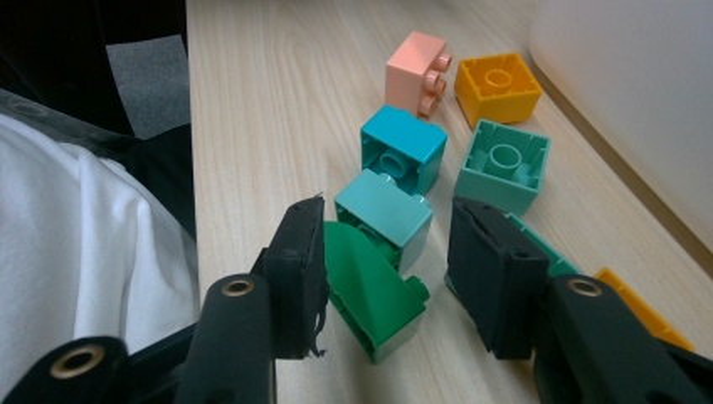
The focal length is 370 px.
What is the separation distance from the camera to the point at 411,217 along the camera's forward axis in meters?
0.13

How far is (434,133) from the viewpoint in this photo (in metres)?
0.15

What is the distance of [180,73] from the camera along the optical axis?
4.087 feet

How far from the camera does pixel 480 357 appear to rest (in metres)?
0.13

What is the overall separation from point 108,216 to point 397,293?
0.470 feet

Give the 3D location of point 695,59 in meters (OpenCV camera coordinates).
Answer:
(0.119, -0.050, 0.127)

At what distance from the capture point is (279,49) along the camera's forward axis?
0.784 feet

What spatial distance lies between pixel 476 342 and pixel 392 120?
9.3 centimetres

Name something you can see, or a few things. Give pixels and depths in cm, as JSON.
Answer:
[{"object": "orange-yellow brick", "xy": [498, 86], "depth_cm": 17.9}, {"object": "mint green brick", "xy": [505, 165], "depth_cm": 16.2}, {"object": "darker teal-blue brick", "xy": [404, 145], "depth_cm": 14.7}, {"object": "dark green plastic brick", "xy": [370, 295], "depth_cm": 11.3}, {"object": "light teal plastic brick", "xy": [384, 209], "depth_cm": 13.1}, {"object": "pink brick", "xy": [414, 71], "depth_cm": 17.3}]

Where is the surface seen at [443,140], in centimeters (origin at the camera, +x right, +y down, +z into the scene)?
(3.6, -2.5, 14.9)

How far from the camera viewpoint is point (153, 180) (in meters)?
0.26

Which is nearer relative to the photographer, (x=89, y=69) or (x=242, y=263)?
(x=242, y=263)

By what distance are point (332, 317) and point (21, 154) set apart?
6.13 inches

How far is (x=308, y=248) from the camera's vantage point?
7.6 centimetres

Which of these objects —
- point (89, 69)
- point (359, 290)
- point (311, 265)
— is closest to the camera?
point (311, 265)

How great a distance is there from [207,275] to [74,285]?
0.05 metres

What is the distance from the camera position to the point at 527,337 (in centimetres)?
7.5

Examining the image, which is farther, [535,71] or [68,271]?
[535,71]
